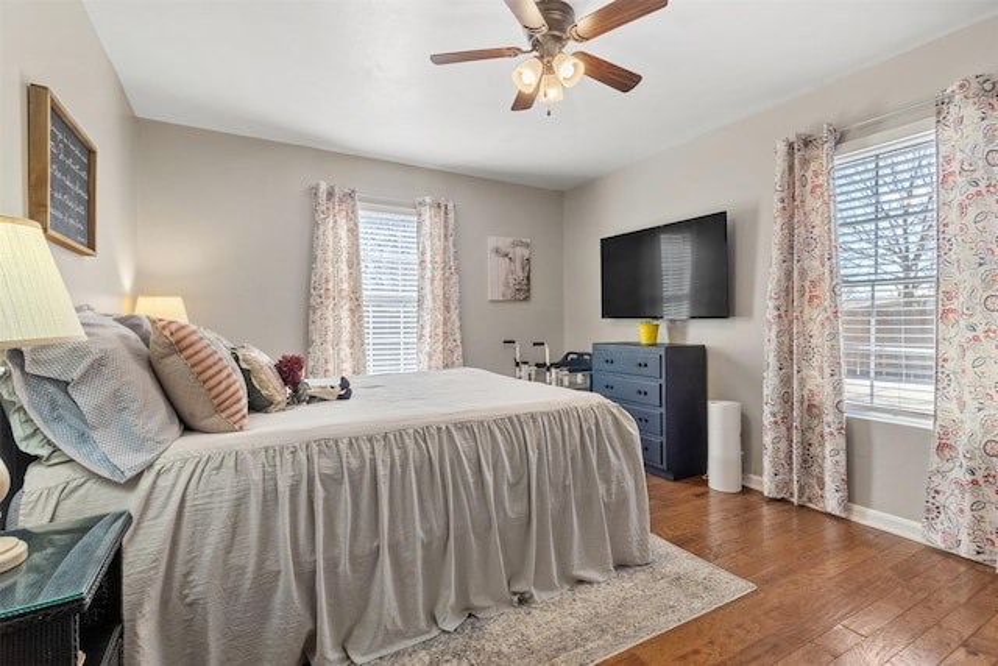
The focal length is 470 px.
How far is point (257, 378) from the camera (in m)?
1.96
